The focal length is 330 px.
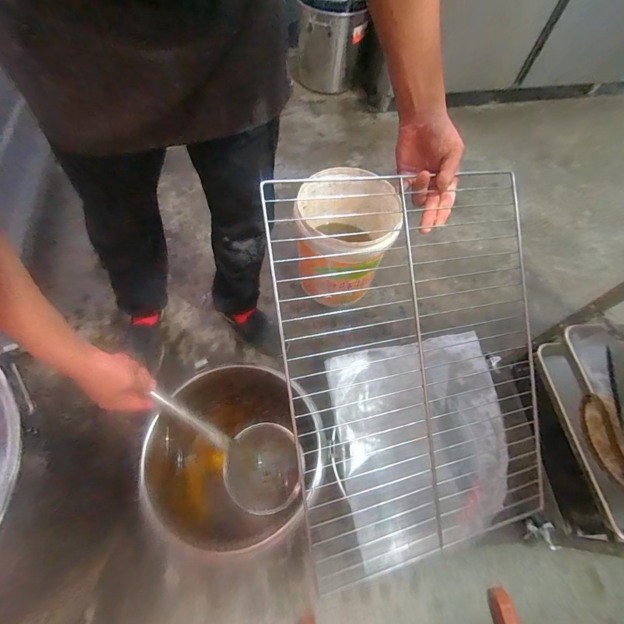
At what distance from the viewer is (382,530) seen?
59.0cm

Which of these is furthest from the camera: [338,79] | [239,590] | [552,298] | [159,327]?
[338,79]

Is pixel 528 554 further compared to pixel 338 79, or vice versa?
pixel 338 79

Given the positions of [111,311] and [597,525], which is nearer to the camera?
[597,525]

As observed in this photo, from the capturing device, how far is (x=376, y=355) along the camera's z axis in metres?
0.754

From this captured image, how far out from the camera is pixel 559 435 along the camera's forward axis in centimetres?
74.9

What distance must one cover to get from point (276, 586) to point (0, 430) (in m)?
0.673

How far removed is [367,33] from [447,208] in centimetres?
163.0

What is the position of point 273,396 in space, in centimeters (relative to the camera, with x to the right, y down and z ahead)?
(-9.8, 21.4, 83.3)

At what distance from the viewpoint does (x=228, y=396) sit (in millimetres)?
823

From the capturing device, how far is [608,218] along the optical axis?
1.426m

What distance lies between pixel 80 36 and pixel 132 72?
65 millimetres

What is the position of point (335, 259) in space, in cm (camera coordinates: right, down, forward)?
(6.7, -14.7, 91.9)

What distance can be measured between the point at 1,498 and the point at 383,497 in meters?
0.584

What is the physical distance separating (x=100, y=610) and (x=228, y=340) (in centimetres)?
67.9

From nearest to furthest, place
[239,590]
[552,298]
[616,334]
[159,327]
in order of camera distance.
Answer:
[616,334]
[239,590]
[159,327]
[552,298]

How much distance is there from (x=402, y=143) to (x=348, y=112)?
1483 mm

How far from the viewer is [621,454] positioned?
549mm

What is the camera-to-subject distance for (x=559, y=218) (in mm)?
1498

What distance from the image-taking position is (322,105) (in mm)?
1722

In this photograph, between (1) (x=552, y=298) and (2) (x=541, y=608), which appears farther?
(1) (x=552, y=298)

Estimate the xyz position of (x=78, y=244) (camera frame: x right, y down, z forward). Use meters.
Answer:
(-0.816, -0.236, 1.148)

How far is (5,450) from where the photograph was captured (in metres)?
0.459
